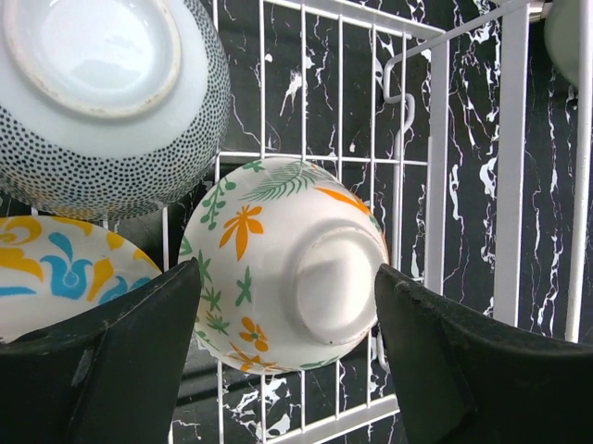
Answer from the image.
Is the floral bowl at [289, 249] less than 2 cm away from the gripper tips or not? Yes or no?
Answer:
Yes
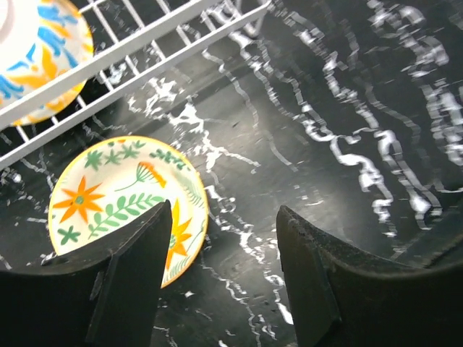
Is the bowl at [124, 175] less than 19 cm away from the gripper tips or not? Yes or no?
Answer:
Yes
